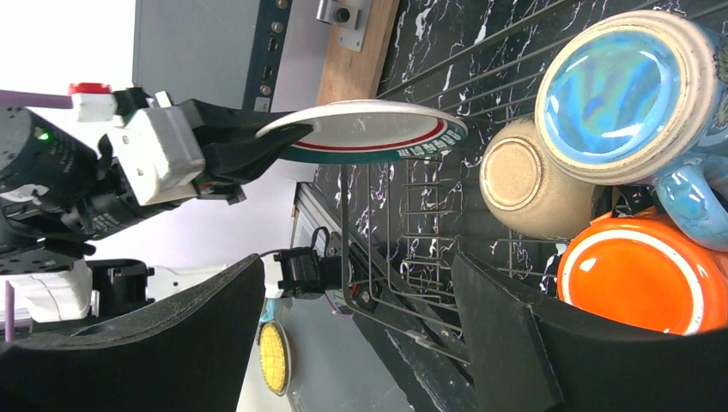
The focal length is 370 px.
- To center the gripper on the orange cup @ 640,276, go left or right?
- Measured against the claw, the orange cup @ 640,276 lies right.
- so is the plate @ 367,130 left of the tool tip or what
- no
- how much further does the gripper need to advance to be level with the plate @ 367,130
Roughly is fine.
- For the fingertips to be even with the plate @ 367,130, the arm must advance 0.24 metres.
